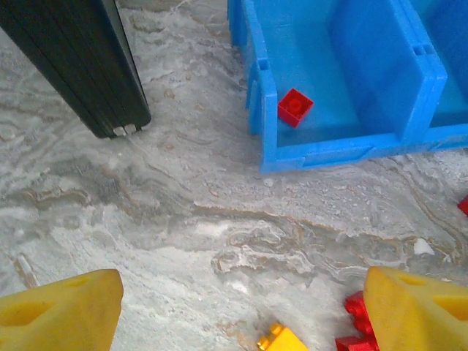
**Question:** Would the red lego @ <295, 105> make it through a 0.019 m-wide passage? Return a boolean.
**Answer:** False

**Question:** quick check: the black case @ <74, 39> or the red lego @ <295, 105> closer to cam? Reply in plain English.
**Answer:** For the black case @ <74, 39> versus the red lego @ <295, 105>, closer to the camera is the black case.

